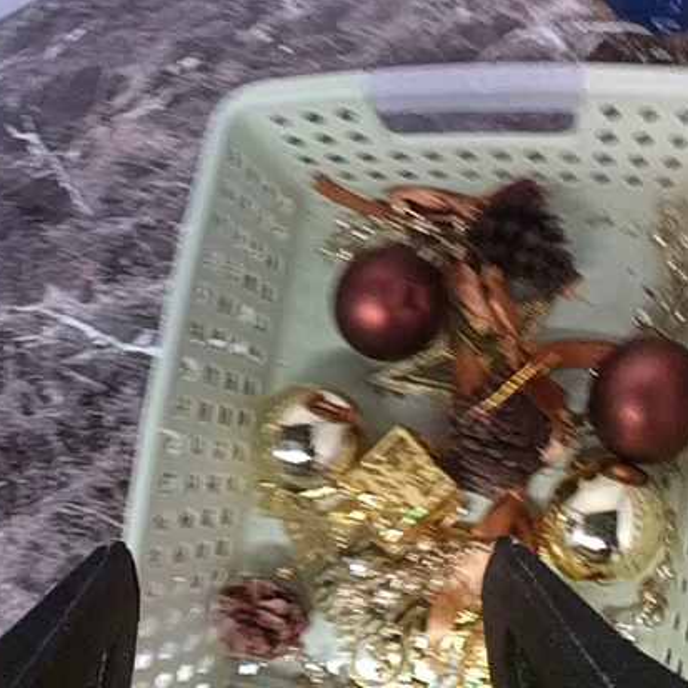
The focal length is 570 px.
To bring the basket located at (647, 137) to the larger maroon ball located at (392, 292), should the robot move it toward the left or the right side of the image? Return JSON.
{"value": "left"}

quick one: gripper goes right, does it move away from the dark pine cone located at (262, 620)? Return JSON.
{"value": true}

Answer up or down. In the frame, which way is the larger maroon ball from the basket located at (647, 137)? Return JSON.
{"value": "down"}

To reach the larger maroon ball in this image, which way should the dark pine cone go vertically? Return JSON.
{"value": "up"}

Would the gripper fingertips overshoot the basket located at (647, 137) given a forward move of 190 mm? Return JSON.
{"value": true}

